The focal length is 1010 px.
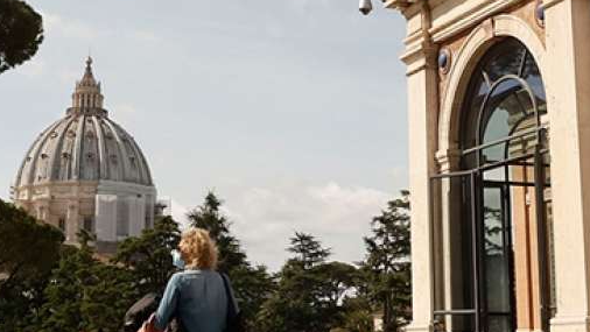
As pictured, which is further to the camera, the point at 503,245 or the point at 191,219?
the point at 191,219

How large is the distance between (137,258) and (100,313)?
20.0 ft

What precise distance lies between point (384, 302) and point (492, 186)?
3140 cm

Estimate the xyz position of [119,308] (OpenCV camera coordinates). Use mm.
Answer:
(-8944, 7256, 51090)

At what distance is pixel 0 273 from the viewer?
198 feet

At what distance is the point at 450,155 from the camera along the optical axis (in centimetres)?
1551

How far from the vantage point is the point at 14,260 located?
171 ft

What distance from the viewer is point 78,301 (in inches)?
2072

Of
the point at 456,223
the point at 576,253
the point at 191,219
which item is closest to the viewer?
the point at 576,253

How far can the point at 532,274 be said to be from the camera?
19304 millimetres

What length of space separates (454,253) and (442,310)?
85 cm

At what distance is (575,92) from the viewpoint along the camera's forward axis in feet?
42.1

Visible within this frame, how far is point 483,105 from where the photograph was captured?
49.6ft

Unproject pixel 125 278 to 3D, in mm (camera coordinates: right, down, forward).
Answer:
(-9028, 6028, 53318)

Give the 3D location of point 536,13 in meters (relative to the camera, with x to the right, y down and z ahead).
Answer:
(3.16, -2.03, 13.75)

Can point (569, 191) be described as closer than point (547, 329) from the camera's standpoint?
Yes

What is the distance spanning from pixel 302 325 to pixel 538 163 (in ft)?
141

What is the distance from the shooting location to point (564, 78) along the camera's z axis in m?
13.0

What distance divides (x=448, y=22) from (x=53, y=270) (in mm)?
45192

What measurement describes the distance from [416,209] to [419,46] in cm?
260

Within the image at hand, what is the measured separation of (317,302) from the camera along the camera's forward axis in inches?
2261

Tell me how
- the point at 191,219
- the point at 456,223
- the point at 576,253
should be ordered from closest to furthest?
the point at 576,253 → the point at 456,223 → the point at 191,219
